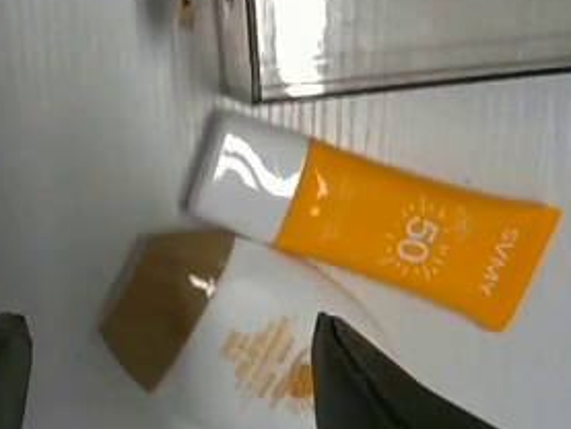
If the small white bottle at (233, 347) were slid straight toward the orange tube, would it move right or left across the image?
right
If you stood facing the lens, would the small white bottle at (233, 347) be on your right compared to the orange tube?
yes
